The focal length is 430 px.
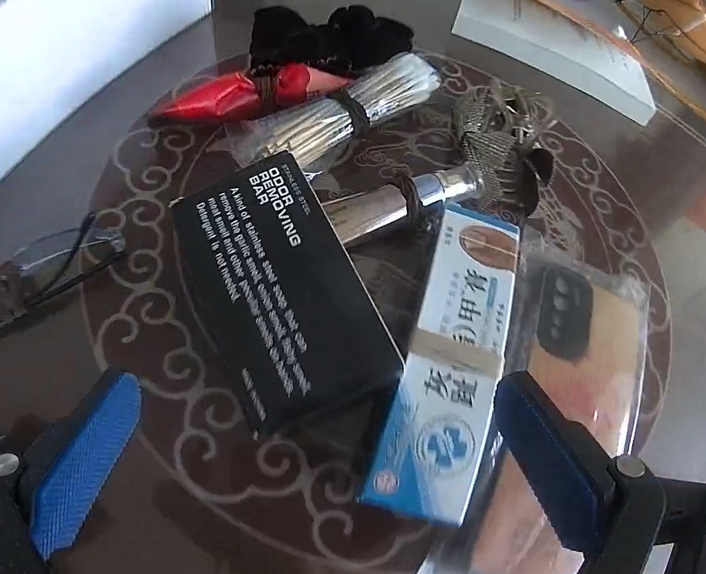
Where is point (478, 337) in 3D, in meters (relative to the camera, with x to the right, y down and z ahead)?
(0.053, 0.022, 0.172)

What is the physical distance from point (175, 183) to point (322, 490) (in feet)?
0.56

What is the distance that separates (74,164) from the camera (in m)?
0.21

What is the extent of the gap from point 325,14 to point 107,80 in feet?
0.60

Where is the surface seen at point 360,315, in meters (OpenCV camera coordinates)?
(0.003, 0.010, 0.150)

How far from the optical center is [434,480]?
14.5 cm

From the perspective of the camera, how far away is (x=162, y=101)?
0.23 m

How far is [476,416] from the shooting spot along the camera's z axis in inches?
6.18

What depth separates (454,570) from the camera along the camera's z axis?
14.2cm

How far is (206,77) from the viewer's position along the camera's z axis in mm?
248

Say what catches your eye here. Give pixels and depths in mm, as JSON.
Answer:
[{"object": "silver tube", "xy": [397, 205], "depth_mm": 202}, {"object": "red packet", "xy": [238, 95], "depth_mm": 217}, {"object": "bagged phone case", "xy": [584, 399], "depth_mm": 180}, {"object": "black odor-removing-bar box", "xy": [287, 288], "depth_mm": 152}, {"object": "blue-and-white box", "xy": [459, 364], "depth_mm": 166}]

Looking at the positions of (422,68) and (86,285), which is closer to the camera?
(86,285)

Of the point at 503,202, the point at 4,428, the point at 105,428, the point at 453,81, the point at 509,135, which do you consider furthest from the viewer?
the point at 453,81

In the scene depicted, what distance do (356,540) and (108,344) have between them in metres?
0.14

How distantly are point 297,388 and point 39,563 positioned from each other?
10.5 centimetres

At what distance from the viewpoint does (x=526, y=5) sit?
1.057ft

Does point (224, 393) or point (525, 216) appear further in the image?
point (525, 216)

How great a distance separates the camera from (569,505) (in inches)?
2.84
